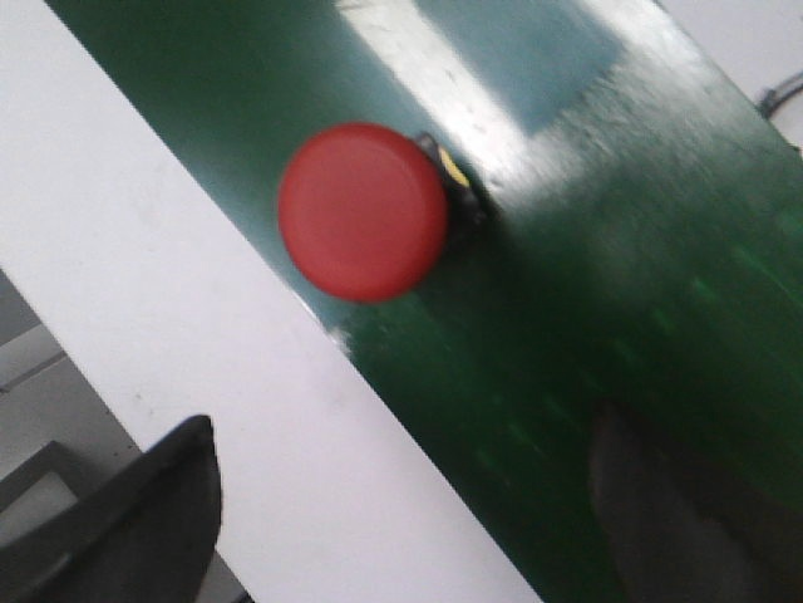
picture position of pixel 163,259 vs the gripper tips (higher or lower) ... higher
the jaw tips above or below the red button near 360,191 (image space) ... below
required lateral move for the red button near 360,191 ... left
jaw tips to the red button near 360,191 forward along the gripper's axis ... 2.3 cm
